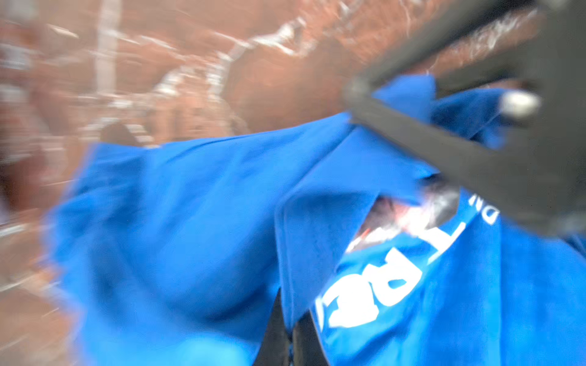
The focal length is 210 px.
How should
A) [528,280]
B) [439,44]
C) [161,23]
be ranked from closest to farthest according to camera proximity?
1. [439,44]
2. [528,280]
3. [161,23]

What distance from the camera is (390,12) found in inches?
5.35

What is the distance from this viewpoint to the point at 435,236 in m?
0.127

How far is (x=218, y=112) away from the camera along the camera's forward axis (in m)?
0.152

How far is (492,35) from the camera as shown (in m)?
0.131

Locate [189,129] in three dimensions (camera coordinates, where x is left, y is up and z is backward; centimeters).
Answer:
(7.7, 3.7, -15.5)

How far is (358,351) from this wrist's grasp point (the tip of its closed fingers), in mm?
83

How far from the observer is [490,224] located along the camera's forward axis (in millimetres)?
123

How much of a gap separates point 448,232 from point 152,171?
20.5 cm

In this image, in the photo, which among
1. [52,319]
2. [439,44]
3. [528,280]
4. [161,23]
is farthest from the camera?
[52,319]

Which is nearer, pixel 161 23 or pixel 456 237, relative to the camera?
pixel 456 237

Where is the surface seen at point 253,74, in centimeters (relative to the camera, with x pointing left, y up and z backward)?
(2.8, 7.2, -14.8)

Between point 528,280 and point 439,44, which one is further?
point 528,280

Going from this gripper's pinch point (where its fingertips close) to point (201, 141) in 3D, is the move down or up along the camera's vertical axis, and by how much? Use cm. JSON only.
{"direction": "up", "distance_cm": 7.8}

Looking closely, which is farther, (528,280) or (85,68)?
(85,68)

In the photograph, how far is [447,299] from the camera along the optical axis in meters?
0.126

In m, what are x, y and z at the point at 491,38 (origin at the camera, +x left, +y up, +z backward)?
(-0.128, 0.086, -0.131)

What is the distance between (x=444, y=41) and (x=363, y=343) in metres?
0.160

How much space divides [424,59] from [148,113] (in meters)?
0.178

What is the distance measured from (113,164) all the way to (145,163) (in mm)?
27

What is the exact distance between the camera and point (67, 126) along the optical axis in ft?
0.542

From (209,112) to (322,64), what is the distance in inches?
3.44

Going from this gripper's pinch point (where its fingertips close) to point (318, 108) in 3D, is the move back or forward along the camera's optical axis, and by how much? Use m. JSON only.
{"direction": "forward", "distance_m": 0.050}

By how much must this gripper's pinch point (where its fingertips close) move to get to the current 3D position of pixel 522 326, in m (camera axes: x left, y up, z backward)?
(-0.124, -0.021, -0.015)

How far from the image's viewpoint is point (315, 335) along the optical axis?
0.066m

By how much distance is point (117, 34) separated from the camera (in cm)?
15.6

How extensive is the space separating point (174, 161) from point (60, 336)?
7.30 inches
